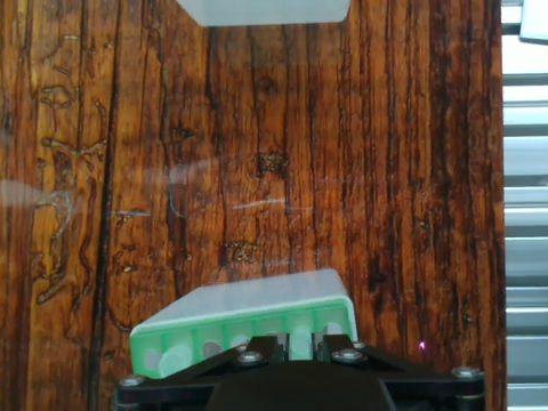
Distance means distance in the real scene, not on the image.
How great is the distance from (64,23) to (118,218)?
16.2 cm

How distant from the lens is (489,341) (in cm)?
40.4

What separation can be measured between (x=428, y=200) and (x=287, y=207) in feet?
0.373

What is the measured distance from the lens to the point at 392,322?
0.410 m

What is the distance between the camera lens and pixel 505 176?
0.400 meters

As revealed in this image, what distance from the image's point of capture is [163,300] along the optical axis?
427mm

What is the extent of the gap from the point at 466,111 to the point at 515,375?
215 mm

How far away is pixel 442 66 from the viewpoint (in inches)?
15.77

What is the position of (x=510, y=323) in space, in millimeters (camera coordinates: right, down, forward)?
(190, 95, 404)

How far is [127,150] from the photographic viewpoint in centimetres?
42.6

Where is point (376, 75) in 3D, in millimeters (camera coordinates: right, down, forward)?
(81, -103, 406)

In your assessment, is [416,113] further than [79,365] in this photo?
No

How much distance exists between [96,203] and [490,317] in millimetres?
330

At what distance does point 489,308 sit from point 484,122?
148 millimetres

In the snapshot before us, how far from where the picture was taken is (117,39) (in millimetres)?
424

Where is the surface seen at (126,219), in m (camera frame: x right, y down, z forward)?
(-0.119, 0.011, 0.428)

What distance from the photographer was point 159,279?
1.400ft

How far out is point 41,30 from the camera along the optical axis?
429 mm

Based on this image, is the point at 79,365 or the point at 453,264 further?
the point at 79,365

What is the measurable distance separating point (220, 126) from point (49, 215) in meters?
0.156
